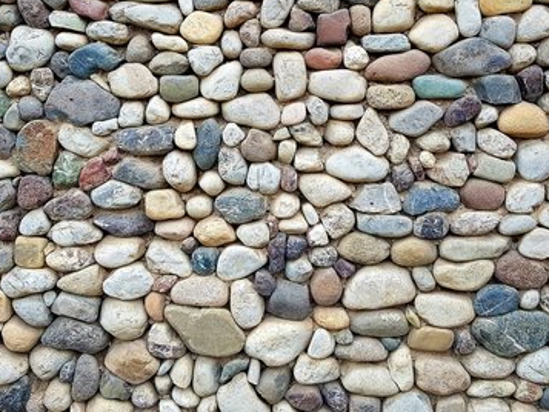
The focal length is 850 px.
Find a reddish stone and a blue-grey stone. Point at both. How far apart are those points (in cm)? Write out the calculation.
Reddish stone: at (399, 66), depth ≈ 132.2 cm
Blue-grey stone: at (514, 332), depth ≈ 133.6 cm
Gap across the image ≈ 45.3 cm
Depth gap = 133.6 - 132.2 = 1.4 cm
Total distance = sqrt(gap across the image^2 + depth gap^2) = sqrt(45.3^2 + 1.4^2) = 45.3 cm
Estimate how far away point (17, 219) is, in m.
1.370
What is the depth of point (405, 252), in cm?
133.7
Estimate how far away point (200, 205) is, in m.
1.339
